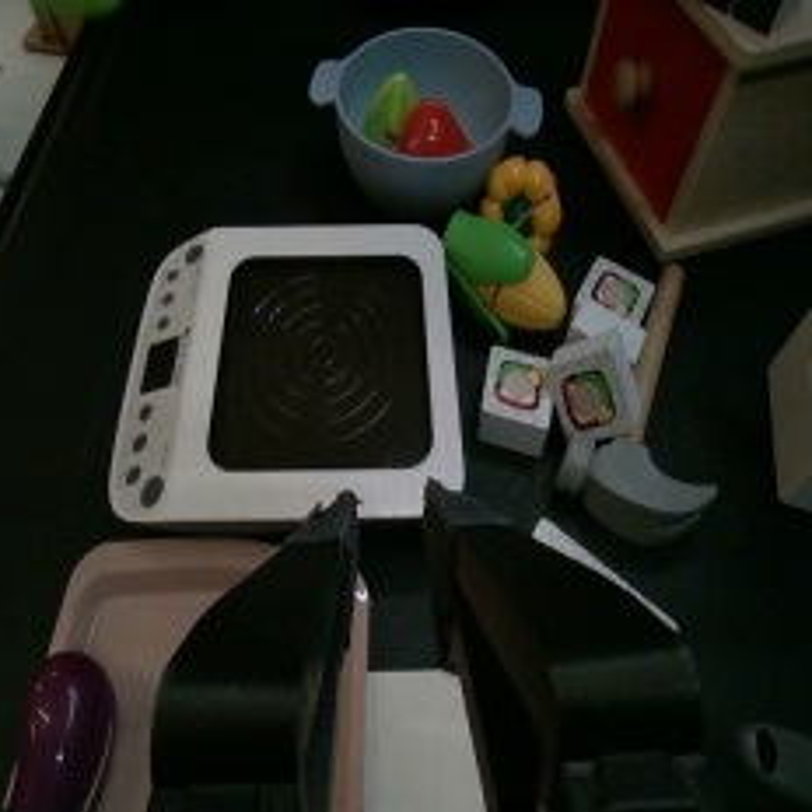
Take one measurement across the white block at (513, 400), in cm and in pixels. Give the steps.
Physical size ≈ 3.5 cm
Edges: (485, 396), (551, 406)
Size in the image = √((551 − 485)² + (406 − 396)²) = 67 px
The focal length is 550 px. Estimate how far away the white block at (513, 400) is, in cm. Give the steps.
Distance from the camera = focal length × physical size / size in the image = 550 × 3.5 / 67 = 28.7 cm
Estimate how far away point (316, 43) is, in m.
0.54
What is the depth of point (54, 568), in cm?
28.9
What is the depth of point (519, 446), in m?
0.30
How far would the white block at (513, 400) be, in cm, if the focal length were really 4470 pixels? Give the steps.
Distance from the camera = focal length × physical size / size in the image = 4470 × 3.5 / 67 = 233.5 cm
